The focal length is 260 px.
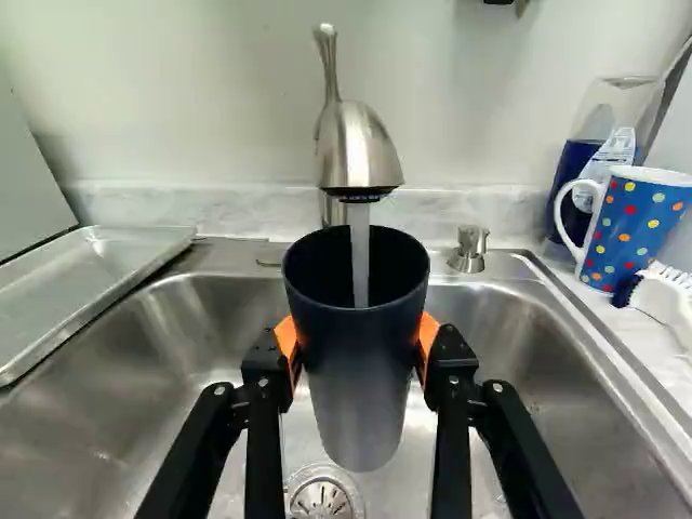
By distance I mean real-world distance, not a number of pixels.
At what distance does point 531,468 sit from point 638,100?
485mm

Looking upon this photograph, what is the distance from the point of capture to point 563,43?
0.324 metres

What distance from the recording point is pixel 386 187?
0.137 meters

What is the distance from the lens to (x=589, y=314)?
0.294m

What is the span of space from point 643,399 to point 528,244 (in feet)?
0.916

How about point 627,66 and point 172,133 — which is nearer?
point 627,66

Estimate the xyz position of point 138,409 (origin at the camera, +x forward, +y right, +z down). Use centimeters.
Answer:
(33.1, -28.4, 18.0)

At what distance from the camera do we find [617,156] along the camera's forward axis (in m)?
0.309

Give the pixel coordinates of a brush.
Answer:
[659, 297]

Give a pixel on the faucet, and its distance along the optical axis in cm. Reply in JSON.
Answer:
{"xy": [356, 151], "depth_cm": 13.8}

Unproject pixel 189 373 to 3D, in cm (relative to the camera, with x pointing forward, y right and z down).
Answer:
(41.1, -26.7, 16.5)

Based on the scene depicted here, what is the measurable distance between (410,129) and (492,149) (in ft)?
0.438

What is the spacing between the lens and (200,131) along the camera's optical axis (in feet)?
1.372

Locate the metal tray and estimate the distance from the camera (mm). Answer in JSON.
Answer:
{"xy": [93, 283], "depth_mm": 352}

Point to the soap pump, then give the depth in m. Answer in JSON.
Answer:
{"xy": [470, 245], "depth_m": 0.361}

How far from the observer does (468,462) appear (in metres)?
0.091

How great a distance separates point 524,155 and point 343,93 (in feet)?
0.971

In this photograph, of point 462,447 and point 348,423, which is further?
point 348,423

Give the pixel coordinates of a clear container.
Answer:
[606, 120]

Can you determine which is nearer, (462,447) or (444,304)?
(462,447)

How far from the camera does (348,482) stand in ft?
1.112

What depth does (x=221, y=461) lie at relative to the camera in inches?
4.38

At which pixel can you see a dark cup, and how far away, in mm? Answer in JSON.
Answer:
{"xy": [362, 400], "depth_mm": 136}
